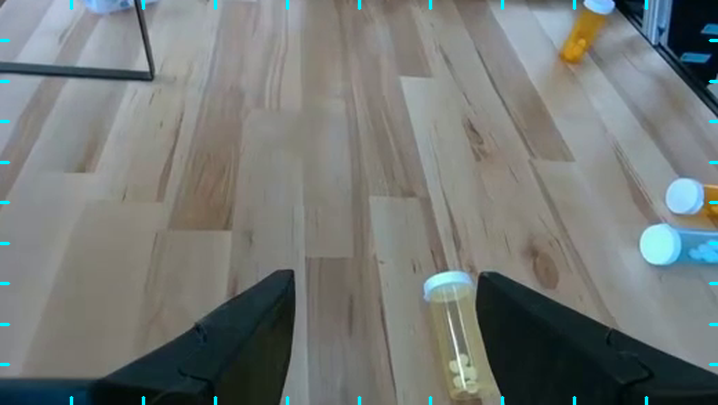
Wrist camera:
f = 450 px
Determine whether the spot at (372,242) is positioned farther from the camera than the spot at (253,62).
Nope
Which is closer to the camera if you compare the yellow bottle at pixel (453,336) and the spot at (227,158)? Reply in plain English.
The yellow bottle at pixel (453,336).
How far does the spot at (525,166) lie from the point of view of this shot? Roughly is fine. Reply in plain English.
Depth: 14 inches.
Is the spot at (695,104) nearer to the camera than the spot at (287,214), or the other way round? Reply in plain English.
The spot at (287,214) is nearer.
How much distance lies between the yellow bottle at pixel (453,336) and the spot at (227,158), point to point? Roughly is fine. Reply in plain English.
About 7 inches.
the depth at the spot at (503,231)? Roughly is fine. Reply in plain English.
It's 12 inches away.
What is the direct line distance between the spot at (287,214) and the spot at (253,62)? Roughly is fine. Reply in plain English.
Just about 7 inches.
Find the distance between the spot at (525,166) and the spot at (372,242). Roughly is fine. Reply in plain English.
Estimated: 6 inches.
